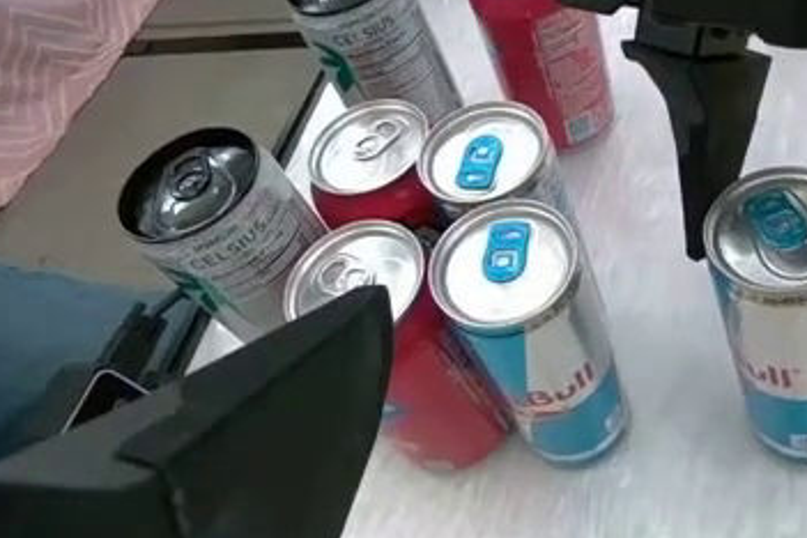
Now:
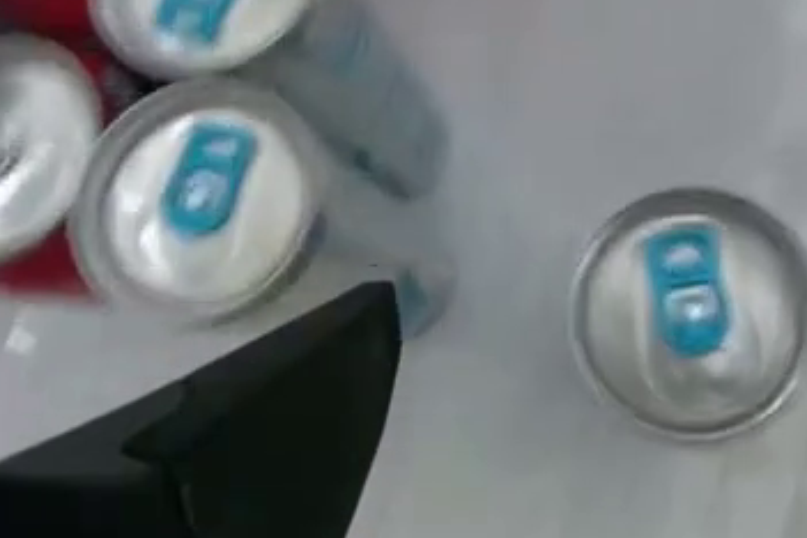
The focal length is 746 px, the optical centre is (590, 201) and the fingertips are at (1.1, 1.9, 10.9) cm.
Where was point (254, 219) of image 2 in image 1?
[536, 272]
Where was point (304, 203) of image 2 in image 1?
[567, 261]
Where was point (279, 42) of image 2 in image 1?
[526, 183]
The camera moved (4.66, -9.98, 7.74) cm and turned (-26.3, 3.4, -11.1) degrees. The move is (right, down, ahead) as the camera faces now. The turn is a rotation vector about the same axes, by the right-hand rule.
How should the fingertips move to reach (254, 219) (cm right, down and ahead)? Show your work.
Match in image 1: (536, 272)
Lens distortion: small
With the camera's turn undone = (536, 272) rotated by (26.3, -3.4, 11.1) degrees = (507, -100)
Parallax in y = -100 − 219 = -319 px
Pixels from centre = -100 − 201 = -301 px
Depth = (focal length × move down − pixels from centre × move ahead) / parallax = (746 × (-9.98) − (-301) × 7.74) / (-319) = (-7445.08 − (-2329.74)) / (-319) = -5115.34 / (-319) = 16.0 cm
Right of the camera = (x − centre x) × depth / focal length = (254 − 590) × 16.0 / 746 = -7.2 cm
Down from the camera = (y − centre y) × depth / focal length = (219 − 201) × 16.0 / 746 = 0.4 cm
From the fingertips = (right, down, depth) − fingertips = (-7.2, 0.4, 16.0) − (1.1, 1.9, 10.9) = (-8.3, -1.5, 5.1) cm
If I closed now, would that point be between the fingertips? no
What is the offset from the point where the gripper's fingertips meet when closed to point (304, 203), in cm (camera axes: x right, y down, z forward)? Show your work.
Match in image 1: (567, 261)
Lens distortion: small
With the camera's turn undone = (567, 261) rotated by (26.3, -3.4, 11.1) degrees = (542, -105)
Parallax in y = -105 − 203 = -308 px
Pixels from centre = -105 − 201 = -306 px
Depth = (focal length × move down − pixels from centre × move ahead) / parallax = (746 × (-9.98) − (-306) × 7.74) / (-308) = (-7445.08 − (-2368.44)) / (-308) = -5076.64 / (-308) = 16.5 cm
Right of the camera = (x − centre x) × depth / focal length = (304 − 590) × 16.5 / 746 = -6.3 cm
Down from the camera = (y − centre y) × depth / focal length = (203 − 201) × 16.5 / 746 = 0.0 cm
From the fingertips = (right, down, depth) − fingertips = (-6.3, 0.0, 16.5) − (1.1, 1.9, 10.9) = (-7.4, -1.9, 5.6) cm
If I closed now, would that point be between the fingertips? no
